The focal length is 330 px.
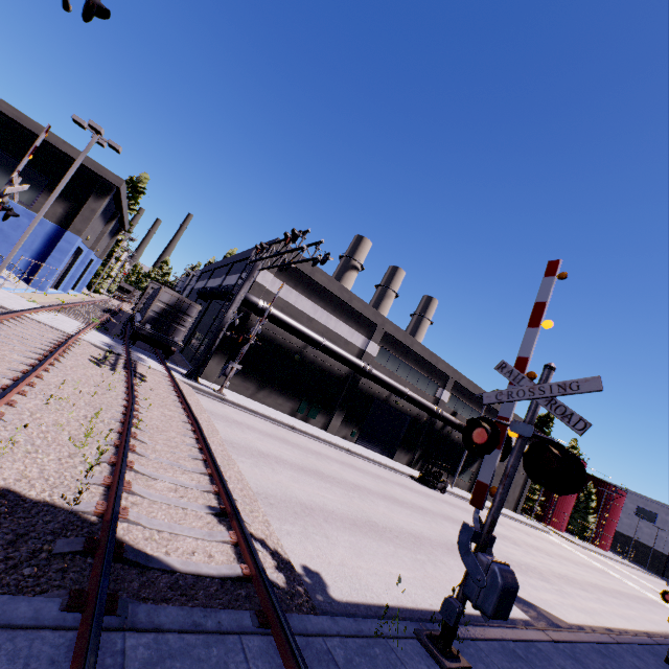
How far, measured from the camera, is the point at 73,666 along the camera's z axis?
267cm

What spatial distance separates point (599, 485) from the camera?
66375 millimetres

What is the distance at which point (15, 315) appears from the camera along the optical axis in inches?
523

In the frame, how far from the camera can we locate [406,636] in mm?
5332

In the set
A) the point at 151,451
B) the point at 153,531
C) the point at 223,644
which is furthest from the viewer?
the point at 151,451

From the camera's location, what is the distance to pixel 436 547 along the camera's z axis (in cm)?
1204

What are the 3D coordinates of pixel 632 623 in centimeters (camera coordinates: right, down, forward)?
(1407, 1363, 1577)

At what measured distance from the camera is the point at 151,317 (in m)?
20.0

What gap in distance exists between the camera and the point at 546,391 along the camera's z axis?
5.91 meters

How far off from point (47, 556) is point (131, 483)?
207 cm

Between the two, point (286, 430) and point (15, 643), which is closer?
point (15, 643)

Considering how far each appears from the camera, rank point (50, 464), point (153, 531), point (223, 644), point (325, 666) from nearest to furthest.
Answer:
1. point (223, 644)
2. point (325, 666)
3. point (153, 531)
4. point (50, 464)

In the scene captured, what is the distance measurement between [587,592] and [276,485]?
63.5 ft

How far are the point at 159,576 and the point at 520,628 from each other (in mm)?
8447

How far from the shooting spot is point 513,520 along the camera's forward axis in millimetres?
35688

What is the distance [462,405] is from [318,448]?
73.6 ft

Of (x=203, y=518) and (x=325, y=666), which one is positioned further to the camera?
(x=203, y=518)

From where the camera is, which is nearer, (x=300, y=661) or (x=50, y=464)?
(x=300, y=661)

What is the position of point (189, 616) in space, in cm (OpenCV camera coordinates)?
(-160, 311, 370)

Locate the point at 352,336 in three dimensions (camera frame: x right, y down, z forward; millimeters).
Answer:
(1528, 131, 27938)

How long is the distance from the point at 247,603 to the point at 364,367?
22812 mm

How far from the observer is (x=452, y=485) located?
3334 cm

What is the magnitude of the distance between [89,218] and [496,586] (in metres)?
33.3
